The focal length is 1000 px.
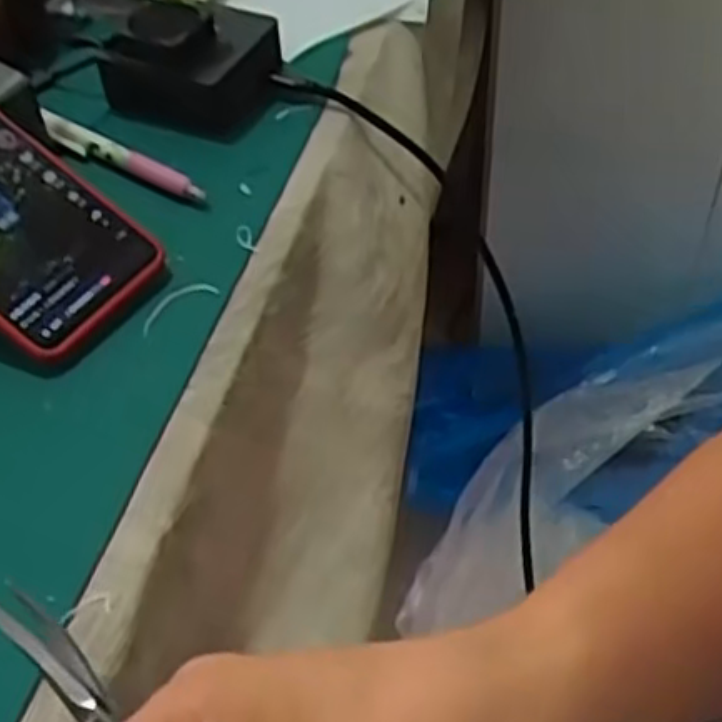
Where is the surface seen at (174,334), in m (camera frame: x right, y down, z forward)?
(-0.081, -0.012, 0.436)

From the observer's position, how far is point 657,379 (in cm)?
87.9

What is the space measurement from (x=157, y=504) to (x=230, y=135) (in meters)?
0.225

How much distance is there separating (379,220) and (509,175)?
773mm

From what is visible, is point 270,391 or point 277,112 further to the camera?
point 277,112

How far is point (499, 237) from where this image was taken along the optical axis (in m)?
1.372

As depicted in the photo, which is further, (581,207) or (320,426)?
(581,207)

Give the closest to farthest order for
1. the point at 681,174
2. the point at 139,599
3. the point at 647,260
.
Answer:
1. the point at 139,599
2. the point at 681,174
3. the point at 647,260

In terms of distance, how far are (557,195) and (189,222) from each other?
35.14 inches

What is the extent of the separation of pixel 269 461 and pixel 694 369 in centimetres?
55.8

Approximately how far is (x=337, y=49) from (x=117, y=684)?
392mm

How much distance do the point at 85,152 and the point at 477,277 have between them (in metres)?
0.870

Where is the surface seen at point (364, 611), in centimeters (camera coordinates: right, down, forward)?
(0.2, 11.2, 44.6)

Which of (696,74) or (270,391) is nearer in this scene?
(270,391)

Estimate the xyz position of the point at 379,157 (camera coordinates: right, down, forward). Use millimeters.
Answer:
(10, -111, 545)

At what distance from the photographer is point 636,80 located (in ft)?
3.695

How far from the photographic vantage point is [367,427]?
1.571ft

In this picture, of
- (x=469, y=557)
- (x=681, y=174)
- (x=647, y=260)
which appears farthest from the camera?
(x=647, y=260)

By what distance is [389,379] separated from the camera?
0.495m

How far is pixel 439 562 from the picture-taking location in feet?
3.257

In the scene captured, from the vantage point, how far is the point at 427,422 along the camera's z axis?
3.798 feet

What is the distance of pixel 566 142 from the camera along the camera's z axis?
1.205 meters

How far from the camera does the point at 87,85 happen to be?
0.558m
